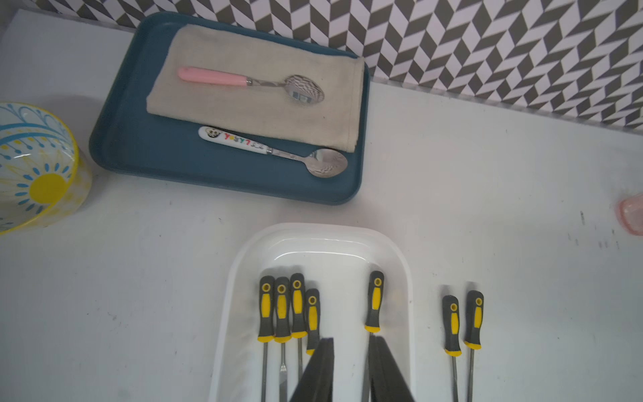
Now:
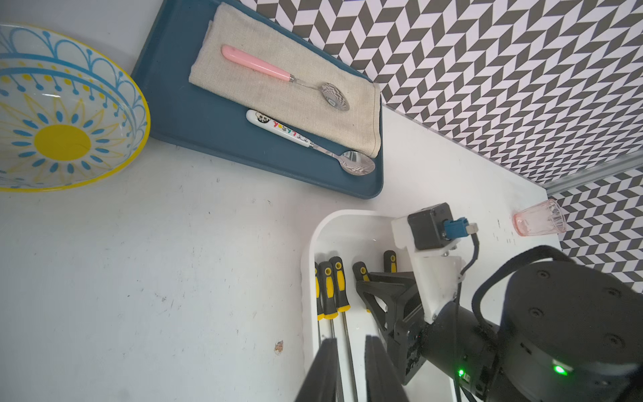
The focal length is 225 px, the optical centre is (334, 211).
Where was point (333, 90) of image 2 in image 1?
[300, 82]
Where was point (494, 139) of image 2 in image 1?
[577, 88]
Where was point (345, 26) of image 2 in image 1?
[303, 3]
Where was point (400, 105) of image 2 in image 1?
[407, 75]
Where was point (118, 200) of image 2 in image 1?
[86, 231]
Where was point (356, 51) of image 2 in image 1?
[327, 26]
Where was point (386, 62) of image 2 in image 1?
[367, 27]
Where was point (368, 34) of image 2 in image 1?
[331, 2]
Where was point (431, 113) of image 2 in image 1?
[455, 74]
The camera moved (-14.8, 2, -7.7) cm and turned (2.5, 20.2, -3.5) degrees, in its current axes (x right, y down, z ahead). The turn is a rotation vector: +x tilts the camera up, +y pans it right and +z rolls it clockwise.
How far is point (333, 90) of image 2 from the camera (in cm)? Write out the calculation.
Match in image 1: (300, 82)
Lens distortion: small, but non-square pixels can throw off triangulation
Depth: about 37.5 cm
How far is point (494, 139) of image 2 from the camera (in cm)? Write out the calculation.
Match in image 1: (577, 88)
Lens distortion: small
Without the rotation = (577, 88) rotated by (-2.5, -20.2, 3.5) degrees = (451, 137)
Parallax in x = 451 - 494 = -43 px
Pixels from centre = 451 - 334 = 117 px
Depth = (focal length * move right - pixels from centre * move ahead) / parallax = (225 * (-14.8) - 117 * (-7.7)) / (-43) = (-3330 - (-900.9)) / (-43) = -2429.1 / (-43) = 56.5 cm
